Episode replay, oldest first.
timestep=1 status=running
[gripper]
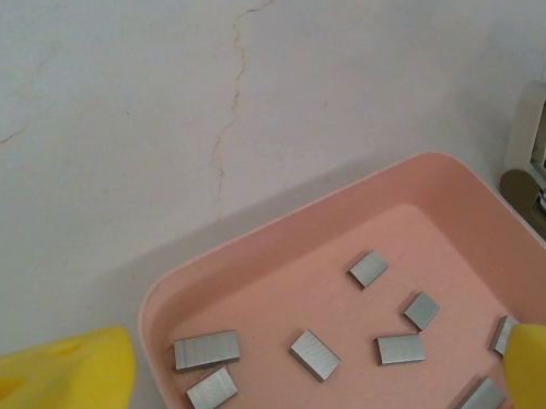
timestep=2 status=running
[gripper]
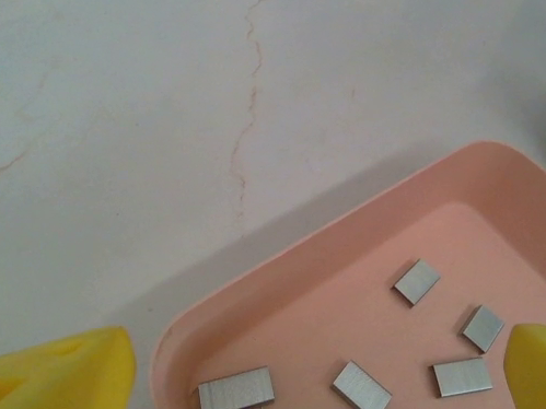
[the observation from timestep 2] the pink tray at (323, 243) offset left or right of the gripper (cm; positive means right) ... 0.2
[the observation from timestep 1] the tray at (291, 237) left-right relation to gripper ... left
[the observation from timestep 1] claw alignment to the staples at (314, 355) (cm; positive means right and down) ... [-0.1, 7.9]
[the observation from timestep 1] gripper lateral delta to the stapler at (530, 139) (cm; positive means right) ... 13.0
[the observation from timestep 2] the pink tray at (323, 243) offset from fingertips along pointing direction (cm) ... 7.2
